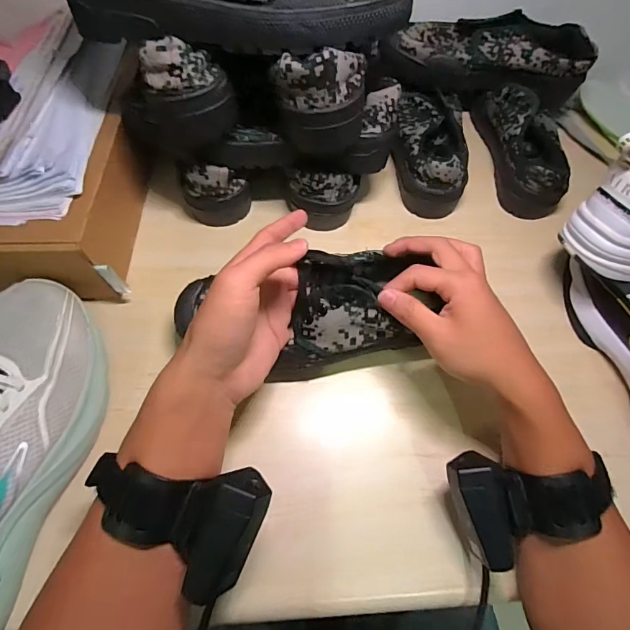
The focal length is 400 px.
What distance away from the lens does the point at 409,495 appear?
33.8cm

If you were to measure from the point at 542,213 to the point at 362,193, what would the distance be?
0.699 feet

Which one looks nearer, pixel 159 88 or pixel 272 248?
pixel 272 248

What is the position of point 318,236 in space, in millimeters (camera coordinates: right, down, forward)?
(6, -89, 445)

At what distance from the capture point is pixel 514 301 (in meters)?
0.43

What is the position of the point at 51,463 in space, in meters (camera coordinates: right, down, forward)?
(-0.187, 0.104, 0.315)

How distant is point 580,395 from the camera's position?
39.2 cm

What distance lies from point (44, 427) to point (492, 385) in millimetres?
319

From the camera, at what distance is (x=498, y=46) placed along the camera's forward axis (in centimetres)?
43.6

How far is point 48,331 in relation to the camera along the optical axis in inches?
13.25

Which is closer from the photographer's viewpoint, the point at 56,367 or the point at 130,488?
the point at 130,488

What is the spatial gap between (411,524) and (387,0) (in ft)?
1.33

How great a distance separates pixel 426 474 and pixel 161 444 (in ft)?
0.69

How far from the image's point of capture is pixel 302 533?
1.060 feet

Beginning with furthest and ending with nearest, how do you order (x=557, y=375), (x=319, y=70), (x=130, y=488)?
(x=557, y=375)
(x=319, y=70)
(x=130, y=488)

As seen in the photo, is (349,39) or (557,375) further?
(557,375)

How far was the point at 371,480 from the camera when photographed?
1.123ft

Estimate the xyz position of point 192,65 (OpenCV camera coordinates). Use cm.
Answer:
(-9.1, -18.9, 29.5)

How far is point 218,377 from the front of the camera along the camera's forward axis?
0.27 metres

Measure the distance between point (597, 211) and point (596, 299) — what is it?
0.313 feet

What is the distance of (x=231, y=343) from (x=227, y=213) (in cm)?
20.8

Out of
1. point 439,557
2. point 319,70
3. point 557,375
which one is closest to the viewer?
point 319,70

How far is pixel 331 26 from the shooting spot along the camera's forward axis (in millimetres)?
281
